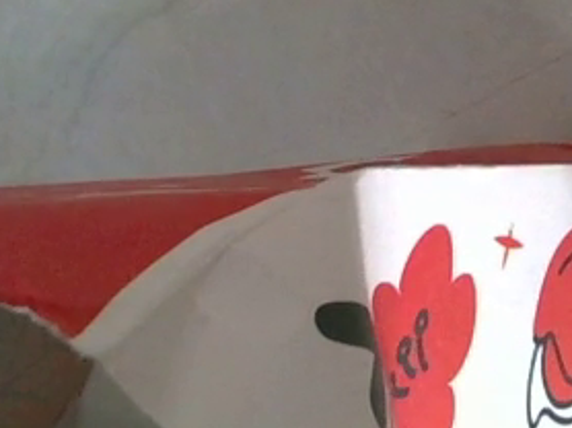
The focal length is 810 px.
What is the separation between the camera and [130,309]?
0.220 feet

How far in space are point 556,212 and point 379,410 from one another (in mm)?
80

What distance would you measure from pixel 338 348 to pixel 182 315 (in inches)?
0.55

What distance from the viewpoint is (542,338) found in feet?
0.448

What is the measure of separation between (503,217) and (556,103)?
0.635 ft

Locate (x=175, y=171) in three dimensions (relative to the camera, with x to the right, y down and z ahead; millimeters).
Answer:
(-57, -23, 438)

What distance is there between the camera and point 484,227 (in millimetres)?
115

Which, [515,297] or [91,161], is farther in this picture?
[91,161]

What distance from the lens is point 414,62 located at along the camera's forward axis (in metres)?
0.337

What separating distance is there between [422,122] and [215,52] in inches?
5.09

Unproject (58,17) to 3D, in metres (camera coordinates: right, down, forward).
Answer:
(-0.135, -0.118, 0.502)

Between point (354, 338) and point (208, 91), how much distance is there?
358mm

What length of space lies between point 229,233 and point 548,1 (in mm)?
260

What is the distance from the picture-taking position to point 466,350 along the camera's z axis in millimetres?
113

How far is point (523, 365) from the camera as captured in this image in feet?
0.428

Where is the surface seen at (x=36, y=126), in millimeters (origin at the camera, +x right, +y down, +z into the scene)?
(-153, -55, 522)

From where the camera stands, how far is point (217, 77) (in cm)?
41.5

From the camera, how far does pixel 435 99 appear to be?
0.332 m

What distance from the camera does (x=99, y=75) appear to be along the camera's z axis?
0.477 meters
